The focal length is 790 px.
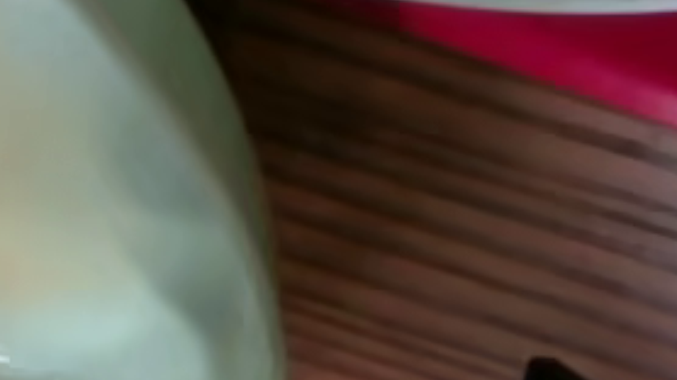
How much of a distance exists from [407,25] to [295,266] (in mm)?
54

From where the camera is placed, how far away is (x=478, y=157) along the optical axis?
0.12 m

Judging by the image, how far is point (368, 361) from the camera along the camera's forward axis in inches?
6.16

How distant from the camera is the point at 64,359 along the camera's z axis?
154 millimetres

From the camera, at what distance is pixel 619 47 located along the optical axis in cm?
10.2

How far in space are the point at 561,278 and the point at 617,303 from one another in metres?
0.01

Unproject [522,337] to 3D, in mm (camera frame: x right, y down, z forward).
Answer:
(31, 25, 145)

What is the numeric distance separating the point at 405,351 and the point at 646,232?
49mm

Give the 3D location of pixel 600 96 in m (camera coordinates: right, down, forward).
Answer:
(0.033, -0.012, 0.106)

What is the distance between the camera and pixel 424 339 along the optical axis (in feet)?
0.49

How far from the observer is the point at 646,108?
0.11 m

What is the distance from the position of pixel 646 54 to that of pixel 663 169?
0.070 feet

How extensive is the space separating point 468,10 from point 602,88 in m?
0.02

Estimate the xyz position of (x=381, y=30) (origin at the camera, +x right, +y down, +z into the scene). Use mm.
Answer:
(6, -22, 107)

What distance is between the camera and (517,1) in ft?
0.30

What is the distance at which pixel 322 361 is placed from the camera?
0.520ft

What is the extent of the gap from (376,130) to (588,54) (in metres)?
0.03

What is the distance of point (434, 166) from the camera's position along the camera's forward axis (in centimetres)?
12.2
